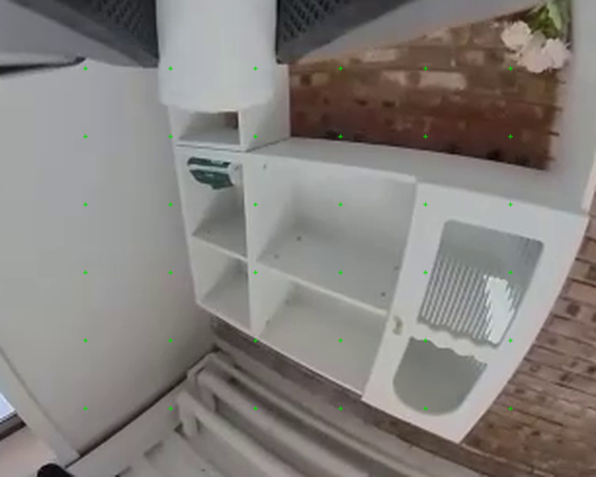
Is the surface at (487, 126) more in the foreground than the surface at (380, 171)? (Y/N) N
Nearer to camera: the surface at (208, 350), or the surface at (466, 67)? surface at (466, 67)
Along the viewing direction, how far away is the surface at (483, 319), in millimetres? 607
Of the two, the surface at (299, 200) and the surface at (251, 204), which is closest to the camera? surface at (251, 204)
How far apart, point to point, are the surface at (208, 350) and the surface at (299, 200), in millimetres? 1449
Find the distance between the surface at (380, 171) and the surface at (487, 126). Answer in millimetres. 387
